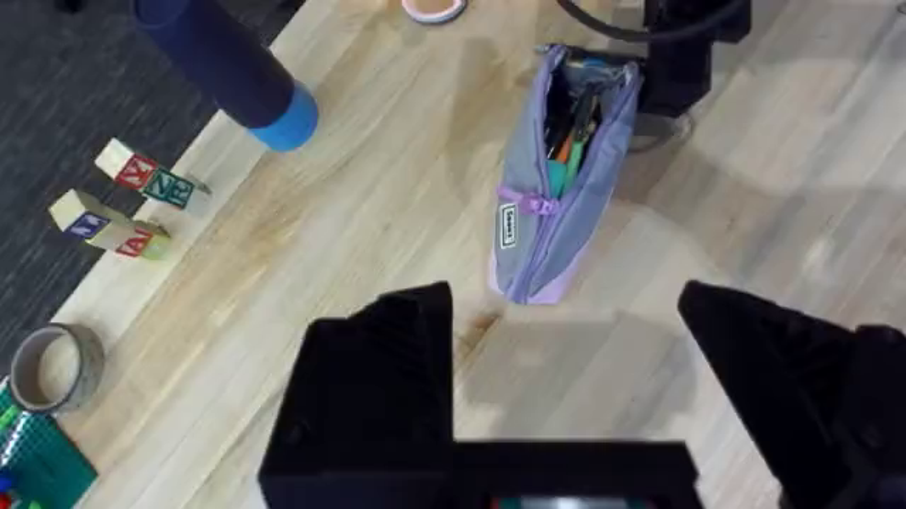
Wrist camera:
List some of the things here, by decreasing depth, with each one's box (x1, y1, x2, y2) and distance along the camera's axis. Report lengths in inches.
- gray tape roll: [10, 324, 105, 413]; 21.8 in
- green plastic basket: [0, 379, 98, 509]; 21.4 in
- green pen: [563, 141, 585, 189]; 18.3 in
- dark blue water bottle: [133, 0, 317, 151]; 16.9 in
- gray pencil case: [490, 45, 641, 304]; 16.1 in

